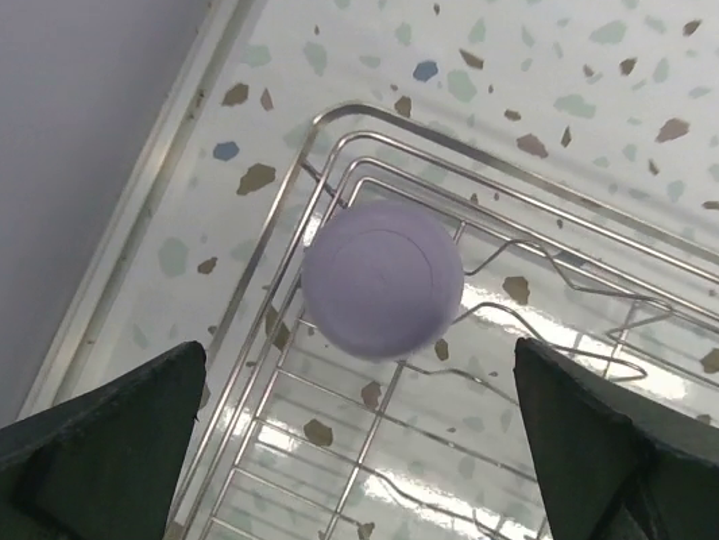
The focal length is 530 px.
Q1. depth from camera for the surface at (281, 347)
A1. Maybe 31.9 cm.

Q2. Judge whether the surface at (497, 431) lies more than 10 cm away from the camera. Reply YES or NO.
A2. YES

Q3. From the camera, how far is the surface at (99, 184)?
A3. Estimated at 33.2 cm.

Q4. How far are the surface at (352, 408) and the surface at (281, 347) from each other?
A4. My estimate is 5.6 cm.

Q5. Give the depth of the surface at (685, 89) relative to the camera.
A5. 31.4 cm, roughly.

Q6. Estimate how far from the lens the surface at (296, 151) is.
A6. Depth: 32.2 cm.

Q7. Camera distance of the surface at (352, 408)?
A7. Around 31.7 cm.

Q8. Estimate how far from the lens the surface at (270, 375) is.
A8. The depth is 31.9 cm.

